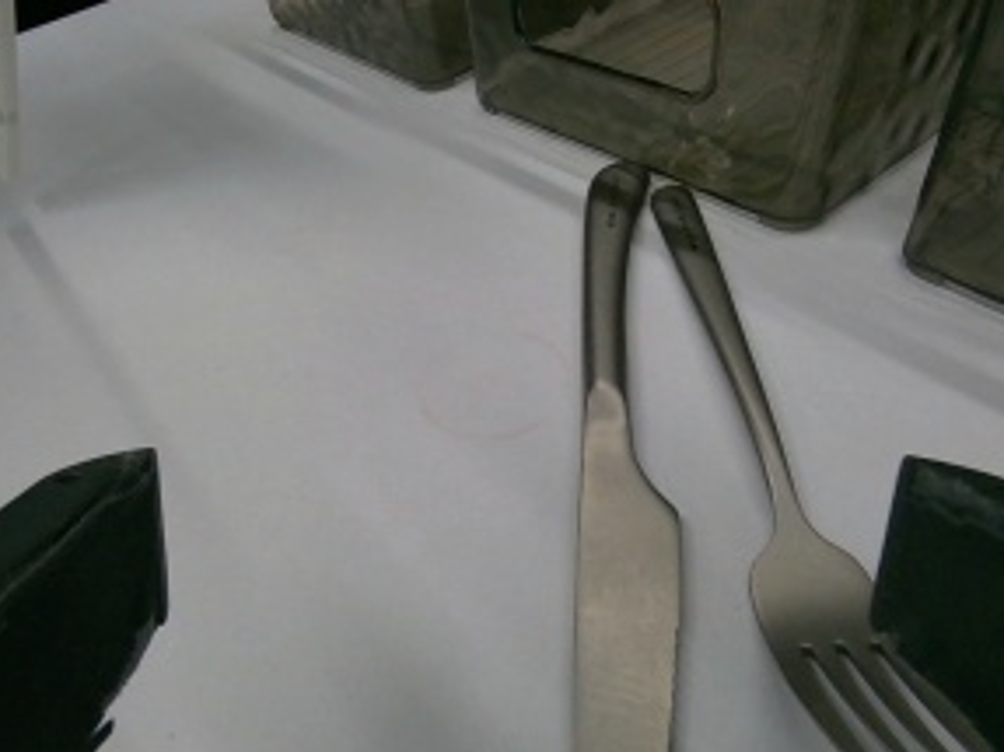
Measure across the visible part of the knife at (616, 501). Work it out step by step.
True span ~ 1.8 cm
Edge pixels: (582, 501), (666, 503)
Span in the image = sqrt((666 - 582)**2 + (503 - 501)**2) = 84 px
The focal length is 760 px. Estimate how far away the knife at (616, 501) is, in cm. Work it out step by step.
Distance = focal length * true span / span in the image = 760 * 1.8 / 84 = 16.3 cm
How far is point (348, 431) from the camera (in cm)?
19.7
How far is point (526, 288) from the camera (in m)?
0.223
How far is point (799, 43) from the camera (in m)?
0.187
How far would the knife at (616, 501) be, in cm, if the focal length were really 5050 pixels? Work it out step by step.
Distance = focal length * true span / span in the image = 5050 * 1.8 / 84 = 108.2 cm
